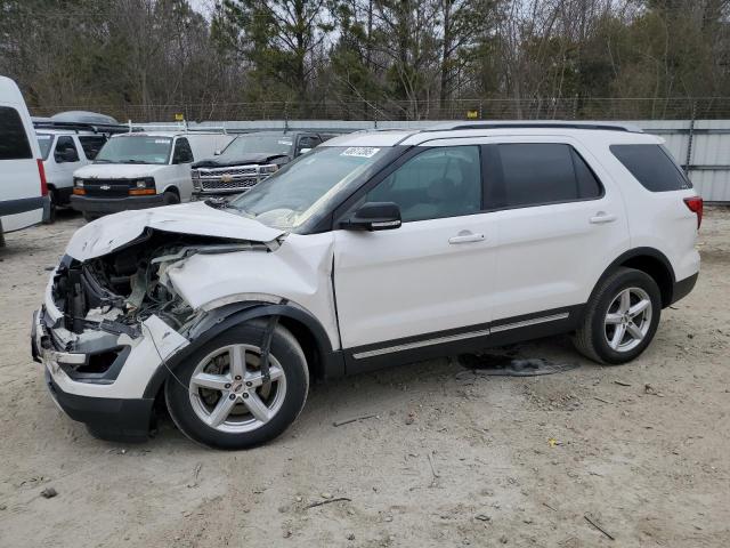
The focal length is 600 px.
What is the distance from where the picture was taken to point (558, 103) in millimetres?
21297

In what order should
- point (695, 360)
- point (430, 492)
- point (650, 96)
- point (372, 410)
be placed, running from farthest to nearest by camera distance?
point (650, 96) → point (695, 360) → point (372, 410) → point (430, 492)

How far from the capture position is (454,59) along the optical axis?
23703 mm

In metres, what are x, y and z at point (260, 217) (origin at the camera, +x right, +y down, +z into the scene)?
(-0.68, -0.37, 3.92)

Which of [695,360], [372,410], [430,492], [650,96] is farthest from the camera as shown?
[650,96]

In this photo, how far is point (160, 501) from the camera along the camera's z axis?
298 cm

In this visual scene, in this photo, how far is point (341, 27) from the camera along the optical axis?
27.0 m

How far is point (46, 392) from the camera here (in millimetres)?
4180

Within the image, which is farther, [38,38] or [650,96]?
[38,38]

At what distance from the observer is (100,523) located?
283cm

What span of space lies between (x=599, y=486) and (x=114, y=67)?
31117 millimetres

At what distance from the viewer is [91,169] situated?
38.4 feet

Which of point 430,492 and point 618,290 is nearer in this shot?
point 430,492

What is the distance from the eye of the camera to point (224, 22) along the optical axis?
2884 cm

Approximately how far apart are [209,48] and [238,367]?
29351 mm

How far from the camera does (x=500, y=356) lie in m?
4.84

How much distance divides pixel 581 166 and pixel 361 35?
78.5 feet

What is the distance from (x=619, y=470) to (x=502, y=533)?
910mm

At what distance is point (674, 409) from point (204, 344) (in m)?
3.06

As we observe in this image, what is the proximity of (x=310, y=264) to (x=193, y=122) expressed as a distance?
20411 mm

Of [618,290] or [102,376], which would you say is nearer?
[102,376]

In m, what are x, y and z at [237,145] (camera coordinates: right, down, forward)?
(-2.63, -2.65, 12.43)

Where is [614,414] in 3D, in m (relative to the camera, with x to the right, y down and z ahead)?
(1.62, 0.91, 3.90)
